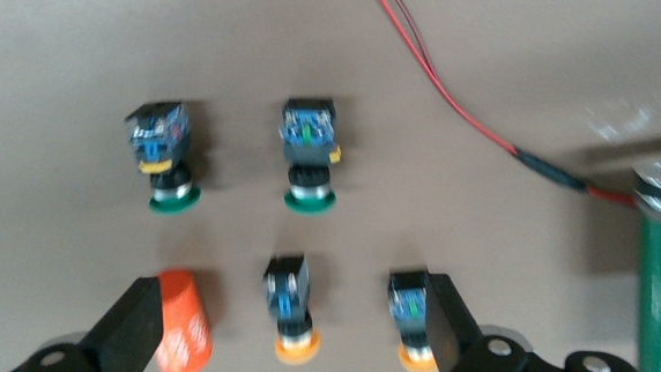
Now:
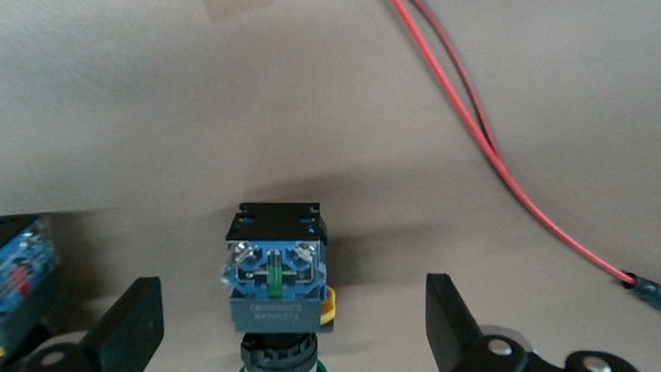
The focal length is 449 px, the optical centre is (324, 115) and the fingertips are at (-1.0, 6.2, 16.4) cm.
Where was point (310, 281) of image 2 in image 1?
[325, 137]
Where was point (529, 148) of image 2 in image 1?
[453, 70]
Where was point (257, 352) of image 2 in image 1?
[297, 175]
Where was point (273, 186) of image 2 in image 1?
[307, 87]
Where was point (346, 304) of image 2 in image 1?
[347, 159]
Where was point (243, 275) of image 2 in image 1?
[290, 132]
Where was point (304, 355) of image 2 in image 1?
[321, 178]
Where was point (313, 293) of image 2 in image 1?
[327, 144]
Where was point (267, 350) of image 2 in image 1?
[301, 172]
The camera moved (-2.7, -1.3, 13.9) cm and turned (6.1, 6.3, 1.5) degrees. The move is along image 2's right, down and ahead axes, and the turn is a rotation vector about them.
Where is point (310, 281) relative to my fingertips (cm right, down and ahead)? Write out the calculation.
In image 1: (325, 137)
Lens distortion: small
Corrected for the turn = (325, 137) rotated by (-6.1, -6.3, -1.5) degrees = (276, 186)
Parallax in y = 186 - 281 = -95 px
Pixels from centre = 186 - 115 = 71 px
Depth = (focal length · move down - pixels from centre · move ahead) / parallax = (449 · (-1.3) - 71 · 13.9) / (-95) = (-583.7 - 986.9) / (-95) = -1570.6 / (-95) = 16.5 cm
Right of the camera = (x - centre x) · depth / focal length = (310 - 324) · 16.5 / 449 = -0.5 cm
Down from the camera = (y - centre y) · depth / focal length = (281 - 115) · 16.5 / 449 = 6.1 cm
From the fingertips = (right, down, depth) - fingertips = (-0.5, 6.1, 16.5) - (-1.0, 6.2, 16.4) = (0.5, -0.1, 0.1) cm
Would closing now pinch that exact spot? yes
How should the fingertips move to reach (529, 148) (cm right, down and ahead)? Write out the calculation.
In image 1: (453, 70)
Lens distortion: small
Corrected for the turn = (453, 70) rotated by (-6.1, -6.3, -1.5) degrees = (400, 116)
Parallax in x = 400 - 529 = -129 px
Pixels from centre = 400 - 324 = 76 px
Depth = (focal length · move right - pixels from centre · move ahead) / parallax = (449 · (-2.7) - 76 · 13.9) / (-129) = (-1212.3 - 1056.4) / (-129) = -2268.7 / (-129) = 17.6 cm
Right of the camera = (x - centre x) · depth / focal length = (529 - 324) · 17.6 / 449 = 8.0 cm
Down from the camera = (y - centre y) · depth / focal length = (148 - 115) · 17.6 / 449 = 1.3 cm
From the fingertips = (right, down, depth) - fingertips = (8.0, 1.3, 17.6) - (-1.0, 6.2, 16.4) = (9.0, -4.9, 1.2) cm
Would closing now pinch that exact spot? no
